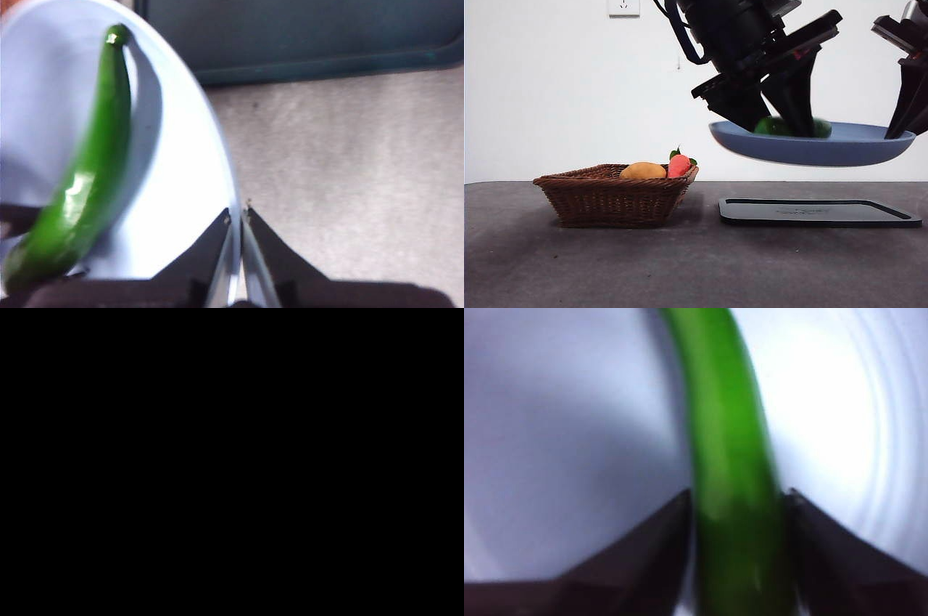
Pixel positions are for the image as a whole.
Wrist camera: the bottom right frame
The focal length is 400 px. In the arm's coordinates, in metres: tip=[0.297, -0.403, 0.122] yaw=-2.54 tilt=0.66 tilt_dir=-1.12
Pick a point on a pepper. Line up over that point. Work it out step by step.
Pepper: at (724, 429)
Going straight down, the gripper lands at: (740, 502)
Error right in the image ~ -0.007 m
Error up in the image ~ 0.020 m
Image right, in the arm's axes = (cos(yaw), sin(yaw)) = (cos(-2.54), sin(-2.54)) = (-0.824, -0.566)
Image up, in the arm's axes = (-sin(yaw), cos(yaw)) = (0.566, -0.824)
Move = error right * image right + error up * image up = -0.007 * (-0.824, -0.566) + 0.020 * (0.566, -0.824) = (0.017, -0.013) m
Target = tip + move = (0.297, -0.403) + (0.017, -0.013) = (0.314, -0.416) m
Length of the move = sqrt(0.017**2 + (-0.013)**2) = 0.021 m
Lined up before the move (within 0.02 m)? 0.021 >= 0.02, so no
